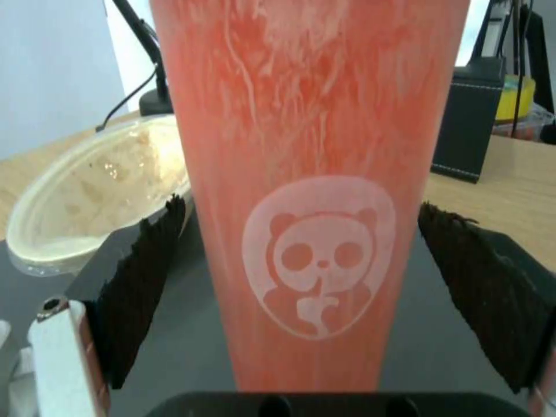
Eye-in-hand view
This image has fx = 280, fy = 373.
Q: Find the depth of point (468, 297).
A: Maybe 94 mm.
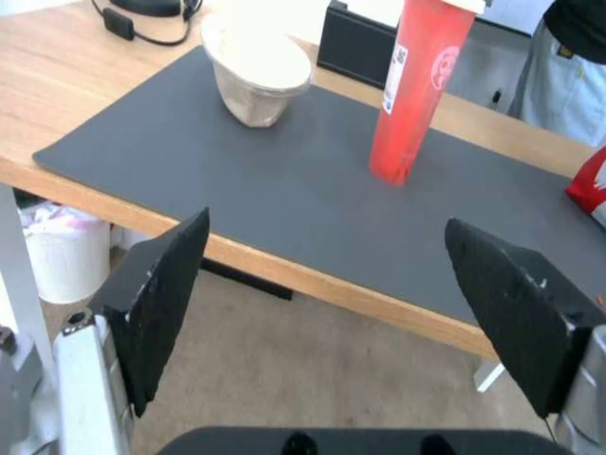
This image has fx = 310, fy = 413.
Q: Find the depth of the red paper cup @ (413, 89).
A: Maybe 350 mm.
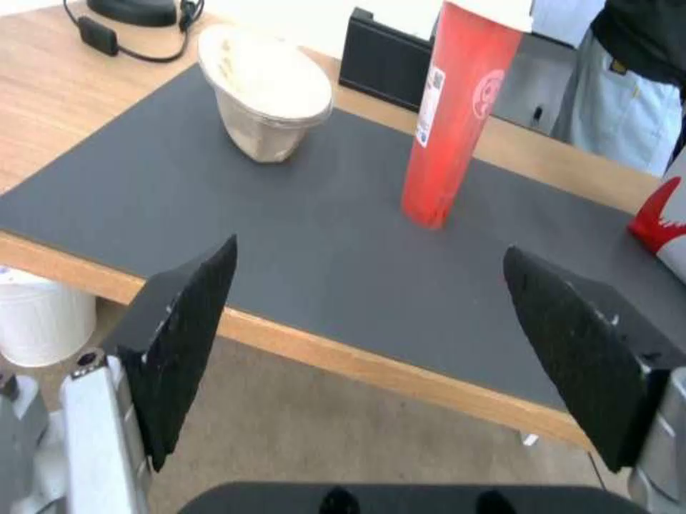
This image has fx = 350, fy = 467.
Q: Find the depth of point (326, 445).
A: Maybe 1079 mm.
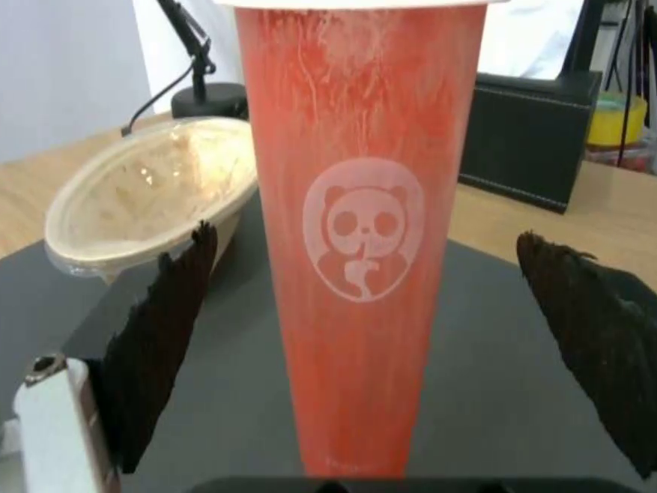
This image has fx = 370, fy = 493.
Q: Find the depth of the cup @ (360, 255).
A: Maybe 105 mm.
